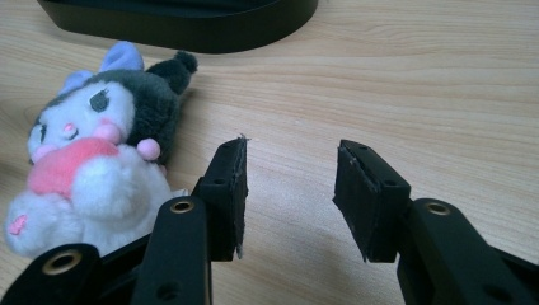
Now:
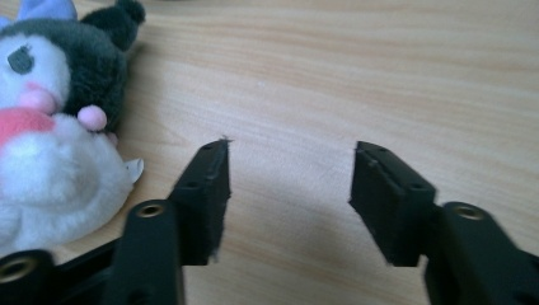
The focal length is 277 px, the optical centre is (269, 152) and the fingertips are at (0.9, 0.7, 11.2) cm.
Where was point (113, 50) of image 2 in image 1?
[170, 92]
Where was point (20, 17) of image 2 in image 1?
[102, 69]
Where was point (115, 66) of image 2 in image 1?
[170, 106]
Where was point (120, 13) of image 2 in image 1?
[177, 64]
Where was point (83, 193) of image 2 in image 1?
[136, 212]
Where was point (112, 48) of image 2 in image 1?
[169, 91]
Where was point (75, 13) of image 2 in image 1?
[143, 65]
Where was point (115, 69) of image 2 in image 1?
[170, 108]
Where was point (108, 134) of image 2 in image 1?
[159, 165]
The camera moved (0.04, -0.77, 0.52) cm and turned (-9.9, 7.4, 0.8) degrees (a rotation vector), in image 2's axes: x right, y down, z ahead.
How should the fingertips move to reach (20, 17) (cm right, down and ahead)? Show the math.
In image 1: (102, 69)
Lens distortion: small, but the shift is too small to rely on once the turn is undone
Depth ~ 12.5 cm
Right of the camera = (x - centre x) * depth / focal length = (20 - 269) * 12.5 / 277 = -11.2 cm
Down from the camera = (y - centre y) * depth / focal length = (17 - 152) * 12.5 / 277 = -6.1 cm
From the fingertips = (right, down, depth) - fingertips = (-11.2, -6.1, 12.5) - (0.9, 0.7, 11.2) = (-12.1, -6.8, 1.3) cm
Between the fingers? no
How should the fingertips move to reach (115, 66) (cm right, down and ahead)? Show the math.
In image 1: (170, 106)
Lens distortion: small
Without the rotation = (170, 106) rotated by (9.9, -7.4, -0.8) degrees = (120, 52)
Shift in y = 52 - 66 = -14 px
Pixels from centre = 52 - 152 = -100 px
Depth = (focal length * move down - pixels from centre * move ahead) / shift = (277 * (-0.77) - (-100) * 0.52) / (-14) = (-213.29 - (-52)) / (-14) = -161.29 / (-14) = 11.5 cm
Right of the camera = (x - centre x) * depth / focal length = (115 - 269) * 11.5 / 277 = -6.4 cm
Down from the camera = (y - centre y) * depth / focal length = (66 - 152) * 11.5 / 277 = -3.6 cm
From the fingertips = (right, down, depth) - fingertips = (-6.4, -3.6, 11.5) - (0.9, 0.7, 11.2) = (-7.3, -4.3, 0.3) cm
Between the fingers? no
